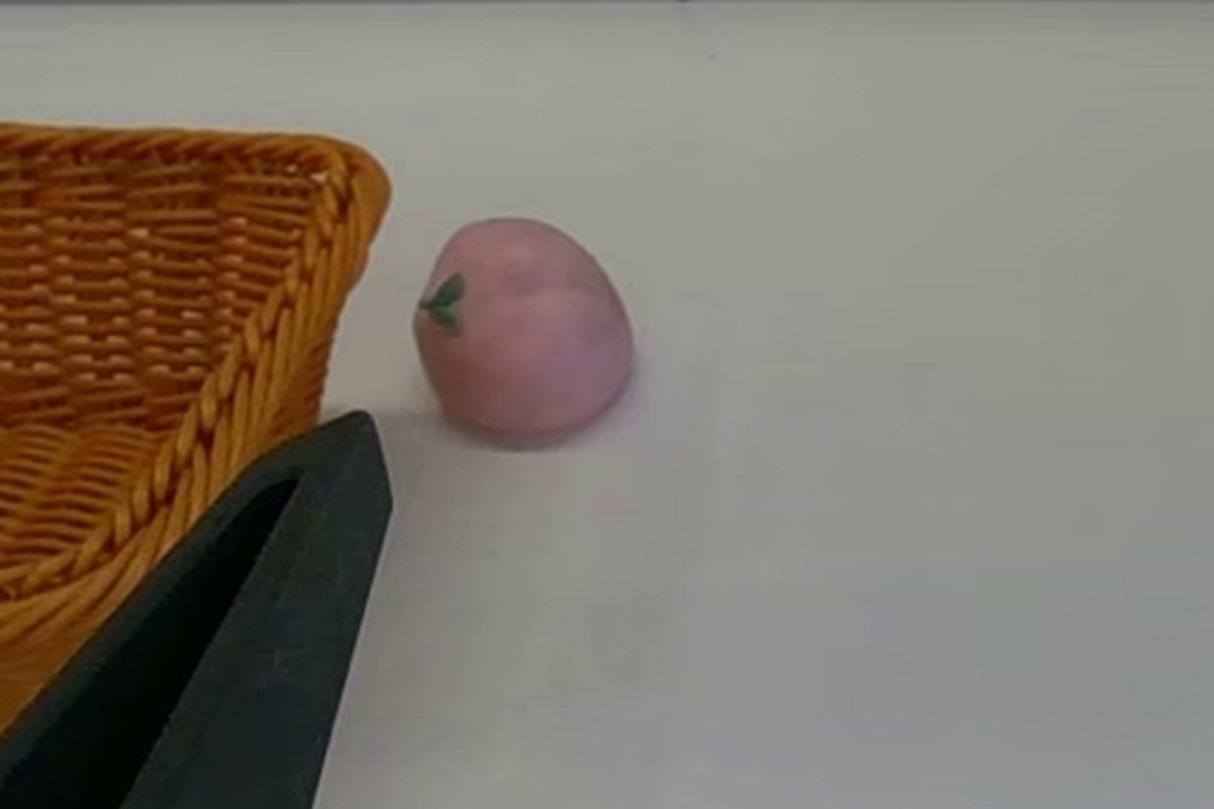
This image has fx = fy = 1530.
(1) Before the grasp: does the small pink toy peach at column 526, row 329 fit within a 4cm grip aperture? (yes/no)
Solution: No.
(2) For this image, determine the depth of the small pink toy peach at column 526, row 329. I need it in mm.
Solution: About 410mm.
